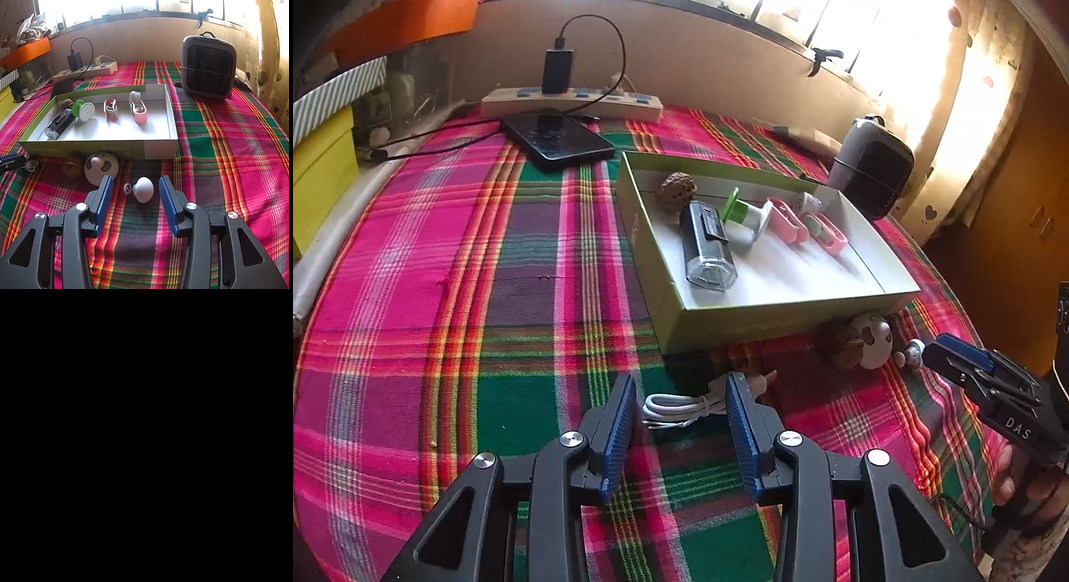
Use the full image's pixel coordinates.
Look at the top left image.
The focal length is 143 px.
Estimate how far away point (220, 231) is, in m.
0.06
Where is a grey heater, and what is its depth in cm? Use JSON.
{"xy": [209, 65], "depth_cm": 21.9}
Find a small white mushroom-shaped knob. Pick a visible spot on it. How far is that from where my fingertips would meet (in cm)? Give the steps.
Where the fingertips would meet: pixel (135, 182), depth ≈ 12.9 cm
Small white mushroom-shaped knob: pixel (144, 189), depth ≈ 12.8 cm
Forward = object depth − fingertip depth = 12.8 − 12.9 = -0.1 cm
Right of the fingertips ≈ 0.8 cm
Down from the fingertips ≈ 0.7 cm
Straight-line distance = √(forward² + right² + down²) = √((-0.1)² + 0.8² + 0.7²) = 1.1 cm
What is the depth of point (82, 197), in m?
0.15
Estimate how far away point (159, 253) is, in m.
0.10
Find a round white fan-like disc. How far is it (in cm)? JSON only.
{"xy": [101, 167], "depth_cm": 15.3}
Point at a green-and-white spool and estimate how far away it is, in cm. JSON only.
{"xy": [83, 109], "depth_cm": 22.8}
